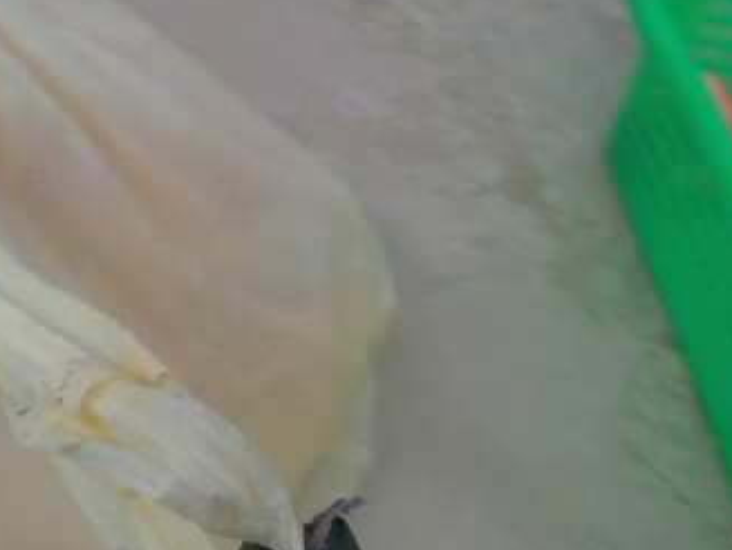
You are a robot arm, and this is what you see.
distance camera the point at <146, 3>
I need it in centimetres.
Estimated at 42.4 cm.
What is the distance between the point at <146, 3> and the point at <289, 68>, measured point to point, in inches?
That's roughly 3.1 in.
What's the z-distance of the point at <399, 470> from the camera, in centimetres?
Around 32.7 cm.
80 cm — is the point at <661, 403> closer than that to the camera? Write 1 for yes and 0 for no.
1
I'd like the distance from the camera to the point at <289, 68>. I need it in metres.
About 0.426 m.
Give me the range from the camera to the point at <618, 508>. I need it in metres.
It's 0.344 m away.
